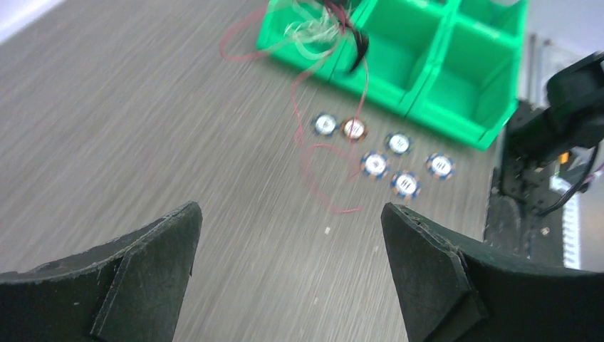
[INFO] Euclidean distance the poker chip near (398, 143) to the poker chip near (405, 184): 6.5cm
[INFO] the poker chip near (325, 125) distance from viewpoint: 43.9cm
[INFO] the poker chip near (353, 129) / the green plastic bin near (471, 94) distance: 23.6cm
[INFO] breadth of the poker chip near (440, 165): 4.0cm
